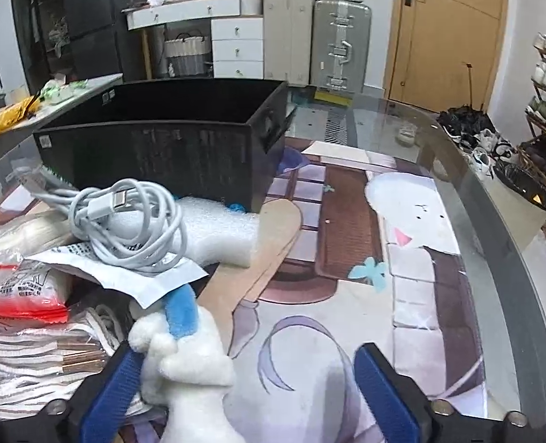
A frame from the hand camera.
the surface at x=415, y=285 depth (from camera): 16.6cm.
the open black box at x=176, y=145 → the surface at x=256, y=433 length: 15.2cm.
